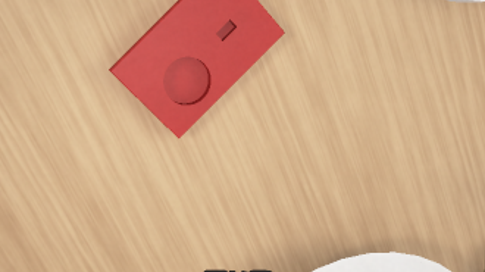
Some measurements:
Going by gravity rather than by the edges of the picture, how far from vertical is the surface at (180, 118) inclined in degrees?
90°

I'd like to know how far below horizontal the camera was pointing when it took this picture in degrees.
68°

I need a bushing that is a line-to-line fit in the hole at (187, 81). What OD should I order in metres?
0.023 metres

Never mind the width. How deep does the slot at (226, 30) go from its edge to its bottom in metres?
0.004 metres

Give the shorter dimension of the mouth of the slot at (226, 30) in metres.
0.005 metres

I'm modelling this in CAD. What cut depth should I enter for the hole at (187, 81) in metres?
0.006 metres

